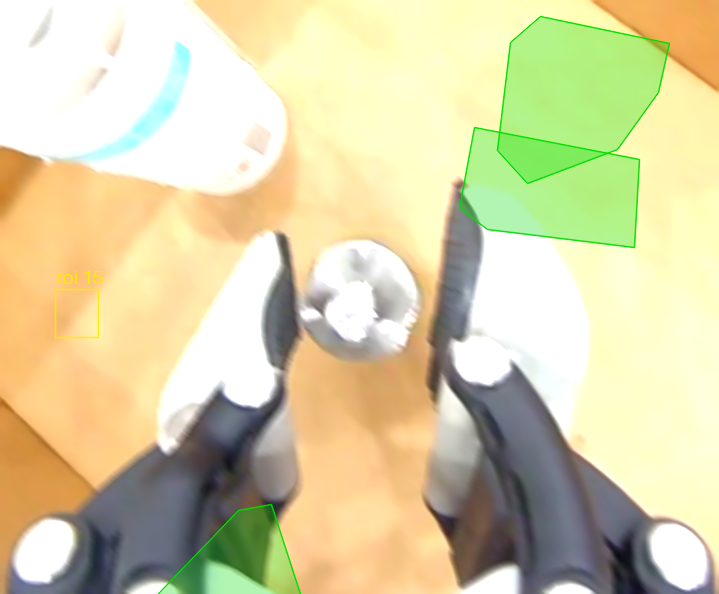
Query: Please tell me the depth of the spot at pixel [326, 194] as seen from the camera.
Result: About 162 mm.
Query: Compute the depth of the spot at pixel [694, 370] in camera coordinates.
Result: About 149 mm.
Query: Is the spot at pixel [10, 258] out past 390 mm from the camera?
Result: No.
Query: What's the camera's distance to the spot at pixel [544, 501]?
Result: About 72 mm.
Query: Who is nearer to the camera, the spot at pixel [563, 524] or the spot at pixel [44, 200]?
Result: The spot at pixel [563, 524].
